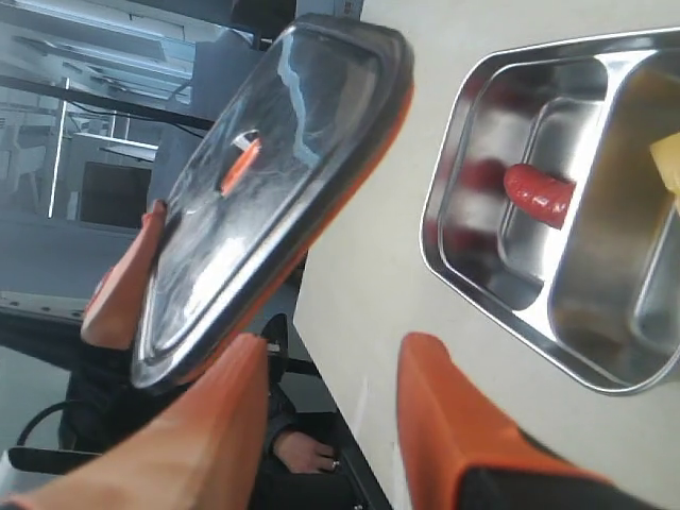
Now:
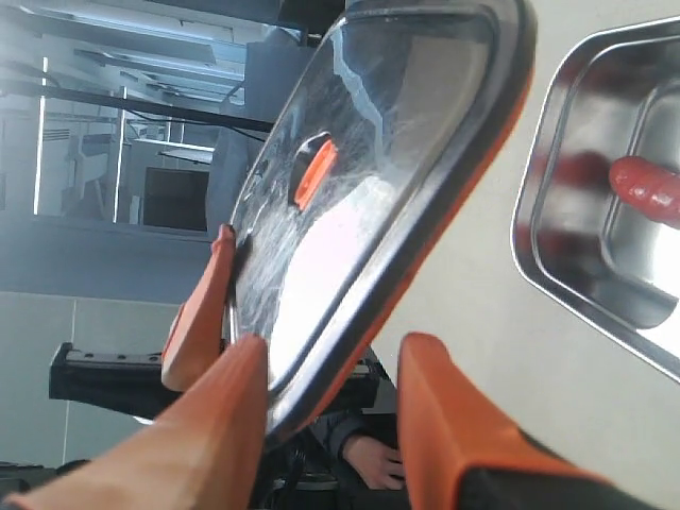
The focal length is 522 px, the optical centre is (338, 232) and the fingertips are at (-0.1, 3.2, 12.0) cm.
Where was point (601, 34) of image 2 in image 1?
[498, 54]
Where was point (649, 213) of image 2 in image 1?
[533, 212]
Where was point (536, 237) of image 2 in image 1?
[441, 233]
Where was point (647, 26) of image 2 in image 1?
[535, 48]
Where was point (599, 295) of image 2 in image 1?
[493, 286]
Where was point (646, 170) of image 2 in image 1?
[532, 176]
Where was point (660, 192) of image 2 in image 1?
[539, 195]
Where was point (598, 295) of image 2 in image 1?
[492, 286]
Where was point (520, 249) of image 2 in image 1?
[427, 243]
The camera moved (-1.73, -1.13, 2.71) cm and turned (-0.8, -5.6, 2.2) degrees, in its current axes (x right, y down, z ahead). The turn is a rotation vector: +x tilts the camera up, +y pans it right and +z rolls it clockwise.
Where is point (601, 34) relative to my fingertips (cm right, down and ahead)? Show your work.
In image 1: (498, 54)
Lens distortion: small
With the camera's turn undone = (498, 54) rotated by (0.8, 5.6, -2.2) degrees = (549, 32)
Shift in x = 549 - 601 = -52 px
Pixels from centre = 549 - 338 = 211 px
Depth = (focal length * move right - pixels from centre * move ahead) / shift = (522 * (-1.73) - 211 * 2.71) / (-52) = (-903.06 - 571.81) / (-52) = -1474.87 / (-52) = 28.4 cm
Right of the camera ~ 14.2 cm
Down from the camera ~ -10.7 cm
From the fingertips = (right, down, depth) - fingertips = (14.2, -10.7, 28.4) - (-0.1, 3.2, 12.0) = (14.3, -13.9, 16.4) cm
Would closing now pinch that exact spot? no
